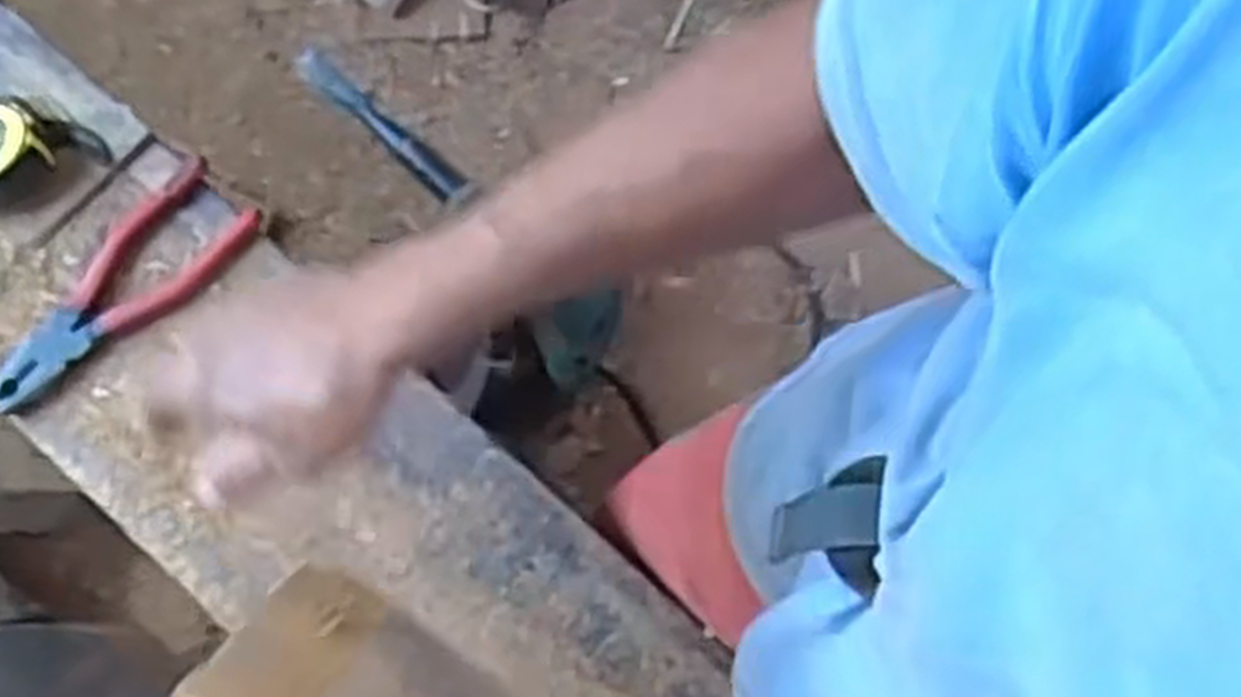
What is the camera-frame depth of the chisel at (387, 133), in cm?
148.9
